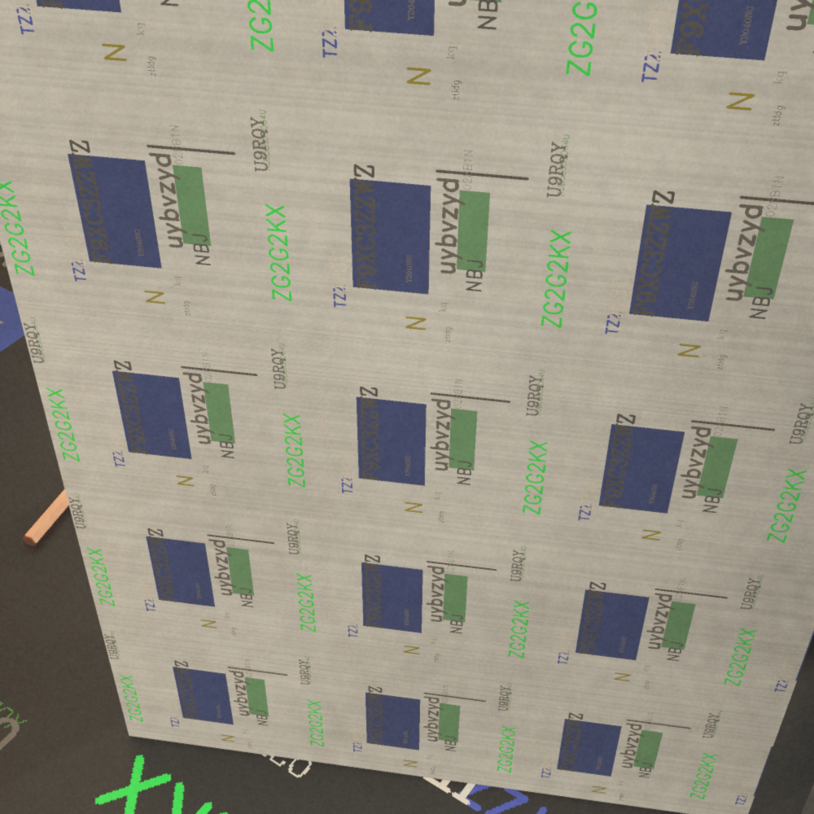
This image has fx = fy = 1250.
depth to point column 249, row 666	15 inches
point column 766, row 767 range from camera	16 inches
range to point column 643, row 501	12 inches
camera-to-point column 711, row 794 distance	15 inches
depth at point column 517, row 810	16 inches
point column 124, row 713 distance from lens	16 inches
point column 249, row 666–point column 124, row 713 distance	2 inches
est. distance point column 711, row 794 to point column 643, row 501	5 inches
